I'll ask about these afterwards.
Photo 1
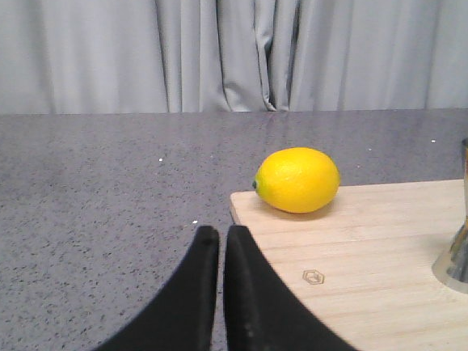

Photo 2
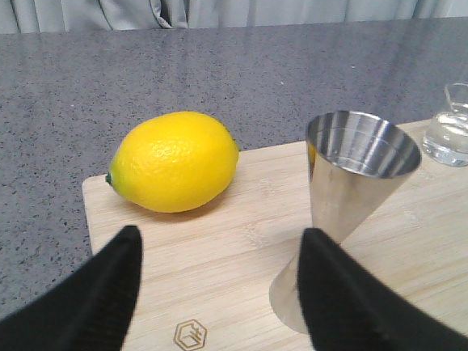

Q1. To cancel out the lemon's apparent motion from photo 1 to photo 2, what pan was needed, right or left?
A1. Left

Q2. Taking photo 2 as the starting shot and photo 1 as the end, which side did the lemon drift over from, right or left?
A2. Left

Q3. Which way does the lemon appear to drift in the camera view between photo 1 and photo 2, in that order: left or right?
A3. Left

